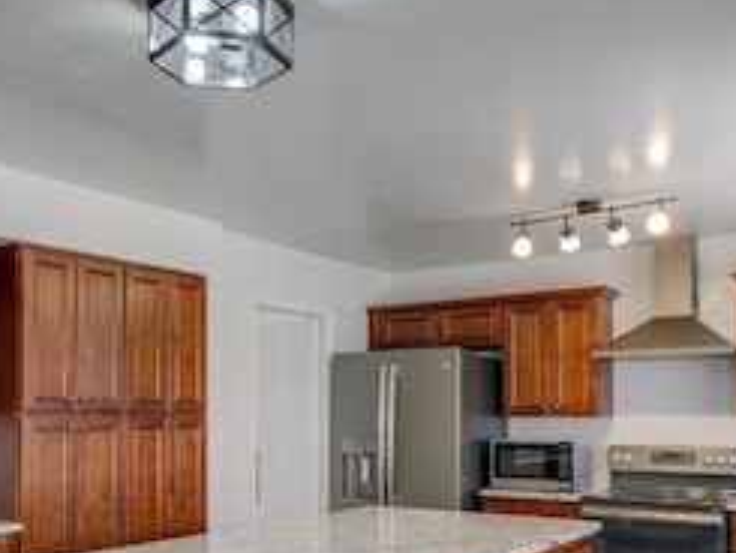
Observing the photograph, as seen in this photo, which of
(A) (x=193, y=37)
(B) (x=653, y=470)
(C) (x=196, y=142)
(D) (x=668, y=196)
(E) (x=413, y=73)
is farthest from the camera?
(B) (x=653, y=470)

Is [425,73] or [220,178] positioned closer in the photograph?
[425,73]

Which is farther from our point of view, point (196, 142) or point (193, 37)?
point (196, 142)

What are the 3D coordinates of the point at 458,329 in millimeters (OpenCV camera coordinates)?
(610, 404, 6177)

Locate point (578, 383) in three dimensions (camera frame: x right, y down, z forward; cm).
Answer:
(134, 72, 569)

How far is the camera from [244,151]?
3789 mm

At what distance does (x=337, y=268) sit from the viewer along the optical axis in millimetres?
6428

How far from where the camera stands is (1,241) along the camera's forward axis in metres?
3.77

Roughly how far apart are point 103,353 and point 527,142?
2104mm

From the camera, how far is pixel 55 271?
377 centimetres

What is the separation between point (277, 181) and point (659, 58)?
1.89 meters

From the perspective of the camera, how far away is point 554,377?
5768mm

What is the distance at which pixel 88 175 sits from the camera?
4063 millimetres

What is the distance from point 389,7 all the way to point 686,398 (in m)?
3.98

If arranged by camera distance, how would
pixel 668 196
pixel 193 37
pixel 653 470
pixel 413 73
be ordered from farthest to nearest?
pixel 653 470
pixel 668 196
pixel 413 73
pixel 193 37

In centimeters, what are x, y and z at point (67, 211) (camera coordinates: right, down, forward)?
(-148, -31, 415)

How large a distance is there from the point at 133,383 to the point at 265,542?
1.45 metres

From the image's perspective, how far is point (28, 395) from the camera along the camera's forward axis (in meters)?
3.53

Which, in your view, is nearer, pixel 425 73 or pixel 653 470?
pixel 425 73

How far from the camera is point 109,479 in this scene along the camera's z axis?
3.85m

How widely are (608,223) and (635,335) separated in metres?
1.03

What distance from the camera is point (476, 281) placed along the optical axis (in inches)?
260

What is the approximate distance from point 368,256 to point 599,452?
209 cm
